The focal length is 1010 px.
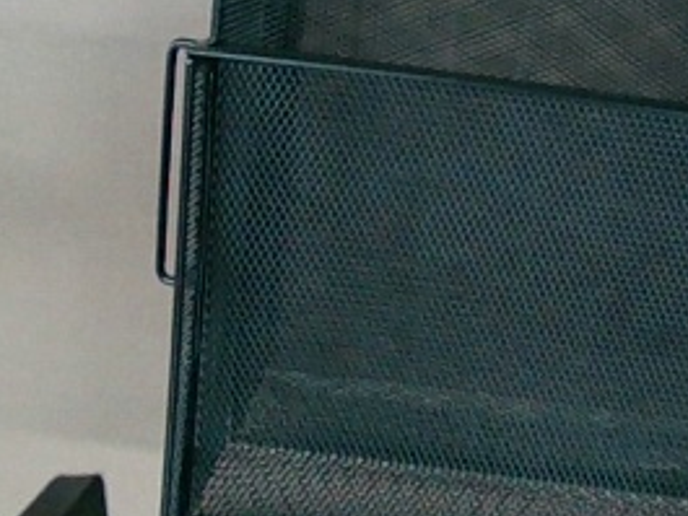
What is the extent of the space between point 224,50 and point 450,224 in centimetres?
18.0

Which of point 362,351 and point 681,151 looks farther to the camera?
point 362,351

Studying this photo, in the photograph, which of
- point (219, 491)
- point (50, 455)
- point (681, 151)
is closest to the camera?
point (219, 491)

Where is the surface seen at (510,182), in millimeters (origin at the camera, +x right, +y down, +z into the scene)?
(79, -36, 469)

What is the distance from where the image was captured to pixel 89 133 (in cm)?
50.6

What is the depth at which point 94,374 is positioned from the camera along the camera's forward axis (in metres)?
0.550

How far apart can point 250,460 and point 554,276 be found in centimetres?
16.4

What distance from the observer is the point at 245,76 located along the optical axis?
1.150 ft

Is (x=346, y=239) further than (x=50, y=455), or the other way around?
(x=50, y=455)

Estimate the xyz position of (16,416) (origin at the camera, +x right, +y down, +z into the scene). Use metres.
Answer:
(-0.169, 0.081, 0.565)

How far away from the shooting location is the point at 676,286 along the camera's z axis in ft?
1.559

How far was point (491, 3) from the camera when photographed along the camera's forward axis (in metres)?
0.453

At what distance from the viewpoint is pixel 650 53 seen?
449 millimetres

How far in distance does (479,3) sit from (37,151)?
8.99 inches

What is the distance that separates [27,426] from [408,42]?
28.8 centimetres

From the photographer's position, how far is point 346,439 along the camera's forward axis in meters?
0.503

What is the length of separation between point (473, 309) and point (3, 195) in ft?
0.787

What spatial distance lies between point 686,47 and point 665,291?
0.118 m

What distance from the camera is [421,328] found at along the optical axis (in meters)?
0.499

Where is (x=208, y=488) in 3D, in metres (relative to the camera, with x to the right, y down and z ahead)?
(-0.051, 0.089, 0.414)

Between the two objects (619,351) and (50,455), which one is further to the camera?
(50,455)

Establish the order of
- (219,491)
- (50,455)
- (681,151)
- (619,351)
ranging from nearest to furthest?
(219,491) < (681,151) < (619,351) < (50,455)

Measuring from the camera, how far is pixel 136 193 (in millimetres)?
513
